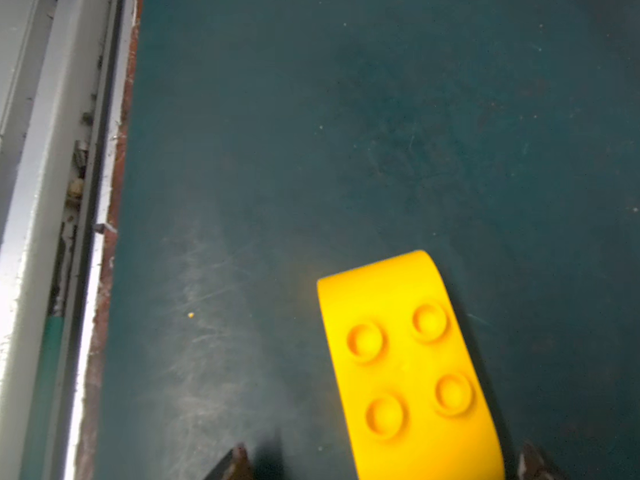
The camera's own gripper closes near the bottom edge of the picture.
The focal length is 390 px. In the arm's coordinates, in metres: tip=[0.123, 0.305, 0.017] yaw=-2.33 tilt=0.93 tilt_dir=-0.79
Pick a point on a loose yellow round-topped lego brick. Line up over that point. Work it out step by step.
Loose yellow round-topped lego brick: at (405, 391)
Going straight down, the gripper lands at: (374, 473)
Offset right in the image ≈ 0.007 m
Offset up in the image ≈ 0.018 m
Image right, in the arm's axes = (cos(yaw), sin(yaw)) = (cos(-2.33), sin(-2.33)) = (-0.688, -0.725)
Image up, in the arm's axes = (-sin(yaw), cos(yaw)) = (0.725, -0.688)
Move = offset right × image right + offset up × image up = 0.007 × (-0.688, -0.725) + 0.018 × (0.725, -0.688) = (0.008, -0.017) m
Target = tip + move = (0.123, 0.305) + (0.008, -0.017) = (0.131, 0.288) m
Length of the move = √(0.008² + (-0.017)²) = 0.019 m
Already lined up (within 0.02 m)? 0.019 < 0.02, so yes
